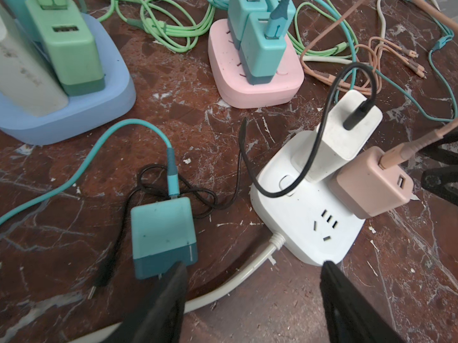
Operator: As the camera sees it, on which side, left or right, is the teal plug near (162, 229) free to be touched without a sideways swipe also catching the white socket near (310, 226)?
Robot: Left
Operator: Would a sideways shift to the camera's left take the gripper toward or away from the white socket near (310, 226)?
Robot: Away from
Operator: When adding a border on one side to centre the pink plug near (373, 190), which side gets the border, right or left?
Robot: Right
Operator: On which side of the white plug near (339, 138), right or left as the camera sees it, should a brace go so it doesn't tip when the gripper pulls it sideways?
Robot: Left
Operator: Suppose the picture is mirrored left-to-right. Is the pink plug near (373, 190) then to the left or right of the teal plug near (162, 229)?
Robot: Left
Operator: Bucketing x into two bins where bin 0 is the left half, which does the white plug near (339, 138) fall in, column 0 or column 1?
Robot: Column 1
